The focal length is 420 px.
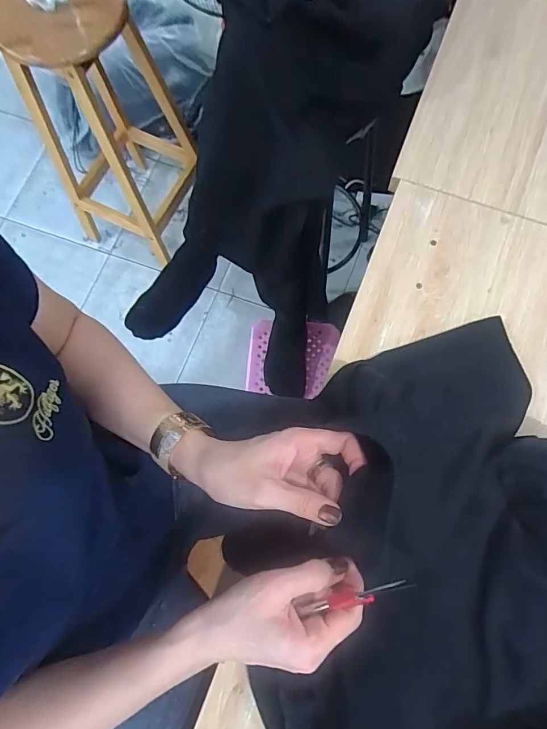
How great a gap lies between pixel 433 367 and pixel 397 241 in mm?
187

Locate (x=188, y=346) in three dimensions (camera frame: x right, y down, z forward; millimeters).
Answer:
(-274, -42, 1411)

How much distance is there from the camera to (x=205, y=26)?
1.469 metres

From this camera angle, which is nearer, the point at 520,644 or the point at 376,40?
the point at 520,644

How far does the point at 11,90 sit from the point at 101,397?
1.835 metres

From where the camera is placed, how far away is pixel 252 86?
60.2 cm

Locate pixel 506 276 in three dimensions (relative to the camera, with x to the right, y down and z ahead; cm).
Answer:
(30.7, -10.9, 55.6)

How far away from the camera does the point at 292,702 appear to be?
36.6 centimetres

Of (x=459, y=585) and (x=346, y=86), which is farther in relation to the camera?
(x=346, y=86)

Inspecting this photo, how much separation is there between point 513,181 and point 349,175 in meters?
0.934

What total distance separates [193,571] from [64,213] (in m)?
1.432

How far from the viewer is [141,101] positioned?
4.711 ft

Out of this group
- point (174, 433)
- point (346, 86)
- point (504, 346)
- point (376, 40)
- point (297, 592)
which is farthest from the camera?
point (346, 86)

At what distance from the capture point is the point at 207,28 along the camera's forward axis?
147.8cm

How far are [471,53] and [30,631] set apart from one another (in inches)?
34.24

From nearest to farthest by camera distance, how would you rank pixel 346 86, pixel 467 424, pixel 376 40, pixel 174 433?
pixel 174 433
pixel 467 424
pixel 376 40
pixel 346 86

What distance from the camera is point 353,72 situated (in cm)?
63.9

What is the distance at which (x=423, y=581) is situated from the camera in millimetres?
351

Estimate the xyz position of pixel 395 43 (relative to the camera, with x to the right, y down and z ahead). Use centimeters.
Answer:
(15.0, -37.7, 56.7)

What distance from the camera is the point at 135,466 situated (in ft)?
1.254

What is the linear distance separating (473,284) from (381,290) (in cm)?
12.1

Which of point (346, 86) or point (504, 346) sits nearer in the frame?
point (504, 346)

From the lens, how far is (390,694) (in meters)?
0.311
